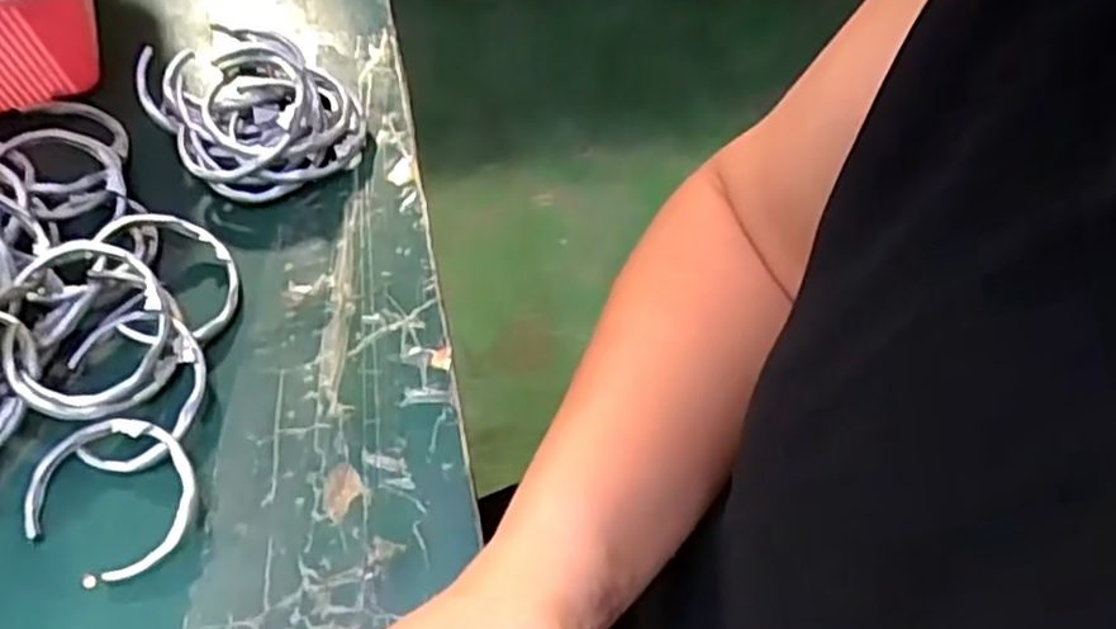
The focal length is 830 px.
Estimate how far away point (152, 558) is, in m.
0.300
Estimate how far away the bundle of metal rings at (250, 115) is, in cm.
40.4
